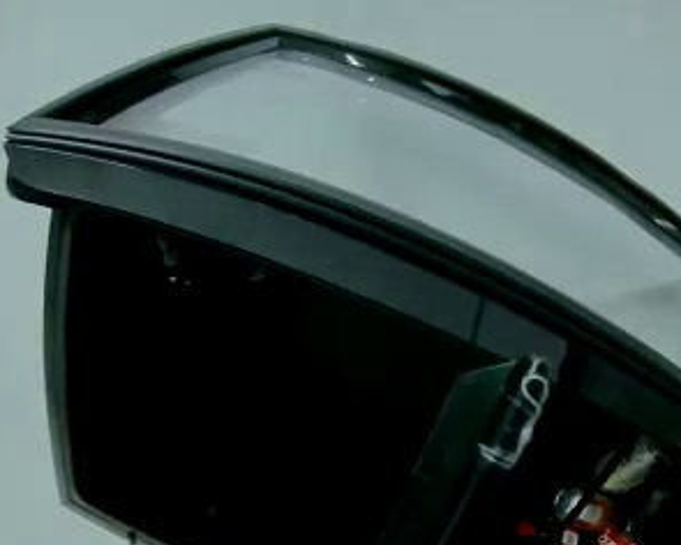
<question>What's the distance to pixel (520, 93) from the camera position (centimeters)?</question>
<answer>Roughly 41.4 cm from the viewpoint.</answer>
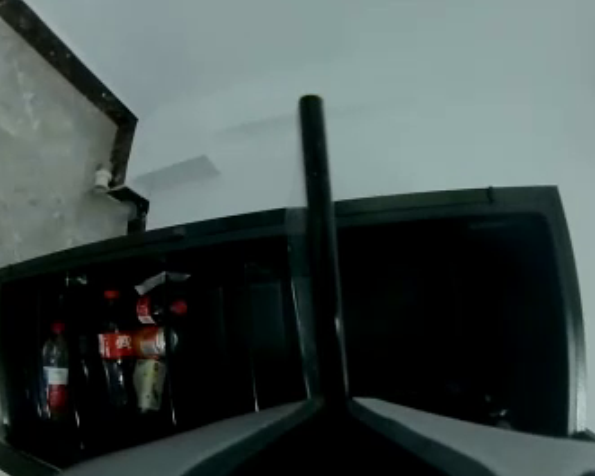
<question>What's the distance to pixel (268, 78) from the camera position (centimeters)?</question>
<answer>Roughly 81.6 cm from the viewpoint.</answer>
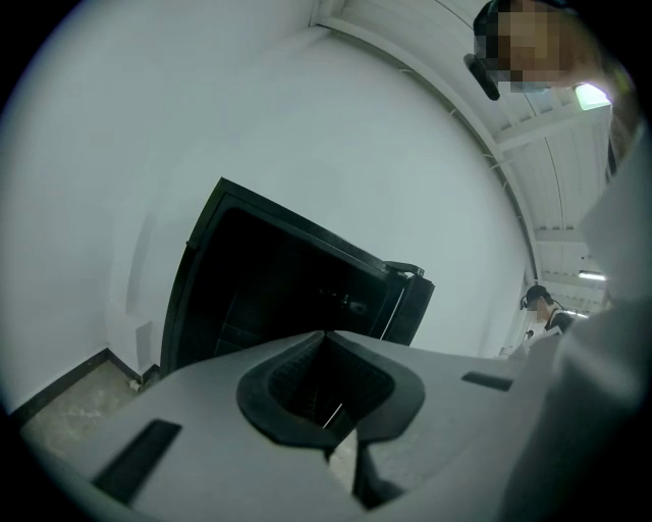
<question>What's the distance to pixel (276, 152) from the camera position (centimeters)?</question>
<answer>Roughly 55.6 cm from the viewpoint.</answer>
